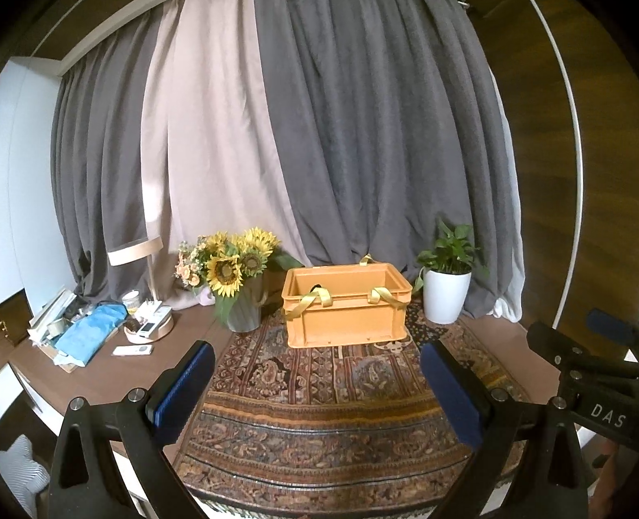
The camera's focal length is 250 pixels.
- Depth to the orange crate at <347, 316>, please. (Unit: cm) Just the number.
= 55.9
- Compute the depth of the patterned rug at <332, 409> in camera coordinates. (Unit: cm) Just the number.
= 39.4
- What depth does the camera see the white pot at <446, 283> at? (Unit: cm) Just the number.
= 58.3
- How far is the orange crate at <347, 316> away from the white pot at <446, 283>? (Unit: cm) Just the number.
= 27.4
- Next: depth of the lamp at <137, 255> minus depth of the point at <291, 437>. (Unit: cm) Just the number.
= 19.6
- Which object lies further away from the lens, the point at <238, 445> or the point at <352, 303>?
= point at <352, 303>
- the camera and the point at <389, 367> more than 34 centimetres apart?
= yep
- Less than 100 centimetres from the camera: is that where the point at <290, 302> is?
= yep
